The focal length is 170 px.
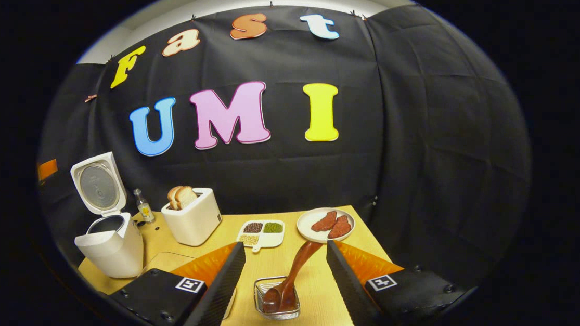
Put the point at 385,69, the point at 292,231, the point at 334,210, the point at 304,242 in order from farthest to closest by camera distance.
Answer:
the point at 385,69, the point at 334,210, the point at 292,231, the point at 304,242

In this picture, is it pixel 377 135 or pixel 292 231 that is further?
pixel 377 135

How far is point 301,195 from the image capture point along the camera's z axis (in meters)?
0.79

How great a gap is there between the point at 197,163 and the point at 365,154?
32.43 inches

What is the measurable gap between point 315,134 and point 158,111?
2.611 ft

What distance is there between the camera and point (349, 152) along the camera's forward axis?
0.77 metres

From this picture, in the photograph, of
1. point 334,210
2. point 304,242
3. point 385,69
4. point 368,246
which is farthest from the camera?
point 385,69

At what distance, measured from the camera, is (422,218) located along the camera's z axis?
552 mm

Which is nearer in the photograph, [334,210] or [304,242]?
[304,242]

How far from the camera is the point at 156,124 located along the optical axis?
61.6 cm

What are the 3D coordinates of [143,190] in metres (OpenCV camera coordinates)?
(-0.827, 0.166, 0.656)

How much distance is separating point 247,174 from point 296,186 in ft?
0.77

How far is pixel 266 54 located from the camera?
2.051 ft

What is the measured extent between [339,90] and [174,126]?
32.03 inches

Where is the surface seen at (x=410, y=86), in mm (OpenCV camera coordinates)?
(590, -432, 569)

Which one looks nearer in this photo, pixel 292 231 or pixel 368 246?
pixel 368 246

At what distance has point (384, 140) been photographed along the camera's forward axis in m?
0.78

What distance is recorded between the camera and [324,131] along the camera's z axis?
0.74 m

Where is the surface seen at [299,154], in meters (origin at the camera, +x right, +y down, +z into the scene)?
(0.044, -0.042, 0.744)

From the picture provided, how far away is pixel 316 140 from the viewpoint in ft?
2.43

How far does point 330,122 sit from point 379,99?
1.125ft

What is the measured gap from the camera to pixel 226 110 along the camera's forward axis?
66.5 centimetres

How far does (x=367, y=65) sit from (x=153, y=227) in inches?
55.24
